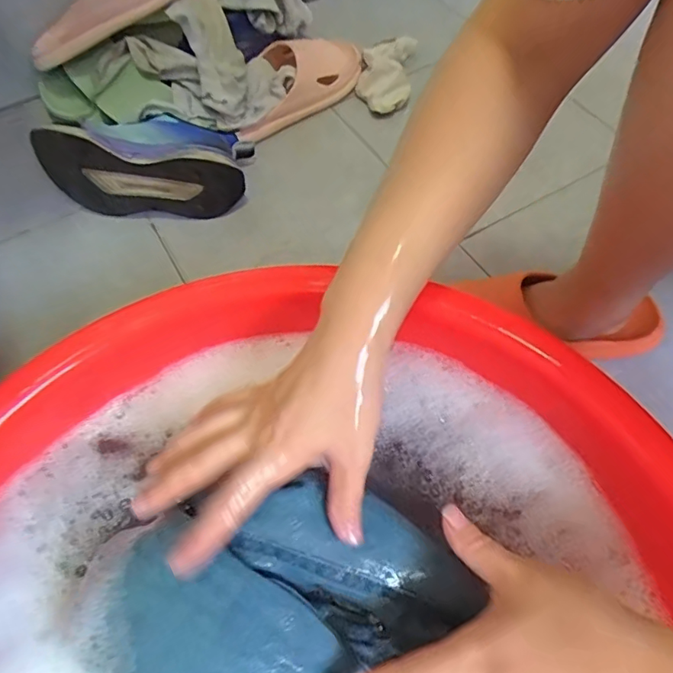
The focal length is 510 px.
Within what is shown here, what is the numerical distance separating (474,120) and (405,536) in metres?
0.250

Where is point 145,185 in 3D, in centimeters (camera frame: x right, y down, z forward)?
(-22.2, -17.5, 59.4)

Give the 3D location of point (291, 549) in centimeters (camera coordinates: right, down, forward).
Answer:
(-2.7, 12.6, 30.5)

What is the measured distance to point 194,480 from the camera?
30.3 cm

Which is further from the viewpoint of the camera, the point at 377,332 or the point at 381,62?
the point at 381,62

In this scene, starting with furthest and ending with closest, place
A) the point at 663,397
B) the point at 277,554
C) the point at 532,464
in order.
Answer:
the point at 663,397 → the point at 532,464 → the point at 277,554

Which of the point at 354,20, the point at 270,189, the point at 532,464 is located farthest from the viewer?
the point at 354,20

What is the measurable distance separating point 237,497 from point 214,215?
1.390 feet

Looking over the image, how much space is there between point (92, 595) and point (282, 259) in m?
0.419

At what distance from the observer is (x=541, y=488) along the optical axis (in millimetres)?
347

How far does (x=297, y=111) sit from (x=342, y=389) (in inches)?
20.61

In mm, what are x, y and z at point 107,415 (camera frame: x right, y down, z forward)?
(-172, 59, 385)

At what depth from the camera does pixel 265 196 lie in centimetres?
64.9

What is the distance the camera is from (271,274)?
0.386 meters

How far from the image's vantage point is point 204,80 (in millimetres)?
658

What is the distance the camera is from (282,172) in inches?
26.58

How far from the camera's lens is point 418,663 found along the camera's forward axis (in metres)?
0.261

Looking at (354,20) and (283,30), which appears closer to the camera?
(283,30)

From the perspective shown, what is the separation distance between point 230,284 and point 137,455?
0.462 ft

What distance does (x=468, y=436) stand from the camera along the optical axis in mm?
363

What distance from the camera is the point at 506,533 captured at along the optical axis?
1.105ft

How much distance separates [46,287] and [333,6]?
0.629m

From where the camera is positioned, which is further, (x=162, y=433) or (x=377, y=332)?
(x=162, y=433)
